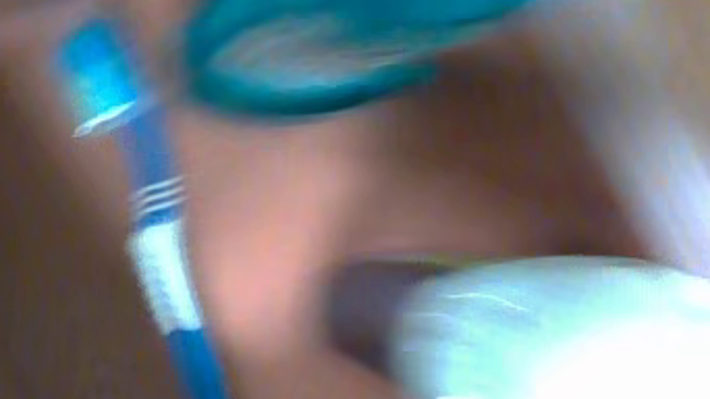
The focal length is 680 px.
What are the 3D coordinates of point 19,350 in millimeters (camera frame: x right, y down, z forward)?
(-115, 51, 215)

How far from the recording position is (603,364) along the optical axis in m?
0.14

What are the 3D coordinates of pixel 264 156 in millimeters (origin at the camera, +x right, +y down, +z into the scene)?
(-34, -15, 249)

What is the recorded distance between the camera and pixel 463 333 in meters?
0.16

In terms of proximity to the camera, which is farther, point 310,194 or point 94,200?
point 310,194

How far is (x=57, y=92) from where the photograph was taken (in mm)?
224

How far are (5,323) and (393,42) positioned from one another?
0.525 ft

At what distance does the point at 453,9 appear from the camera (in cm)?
13.5

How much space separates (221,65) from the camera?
0.20 meters

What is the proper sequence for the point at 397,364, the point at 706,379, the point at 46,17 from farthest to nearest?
1. the point at 46,17
2. the point at 397,364
3. the point at 706,379

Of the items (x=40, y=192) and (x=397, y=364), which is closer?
(x=397, y=364)

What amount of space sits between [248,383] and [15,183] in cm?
10.9

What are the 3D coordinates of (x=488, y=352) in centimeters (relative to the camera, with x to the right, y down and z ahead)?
(3.1, 3.6, 16.1)

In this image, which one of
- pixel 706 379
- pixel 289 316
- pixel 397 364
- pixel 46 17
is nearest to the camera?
pixel 706 379

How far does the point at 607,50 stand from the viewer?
12.08 inches

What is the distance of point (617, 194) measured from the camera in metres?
0.30

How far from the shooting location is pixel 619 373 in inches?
5.63

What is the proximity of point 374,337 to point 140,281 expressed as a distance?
8.5cm

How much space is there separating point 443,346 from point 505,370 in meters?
0.01

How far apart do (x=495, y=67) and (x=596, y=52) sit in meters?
0.05

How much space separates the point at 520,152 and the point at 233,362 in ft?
0.47

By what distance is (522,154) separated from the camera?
288 mm
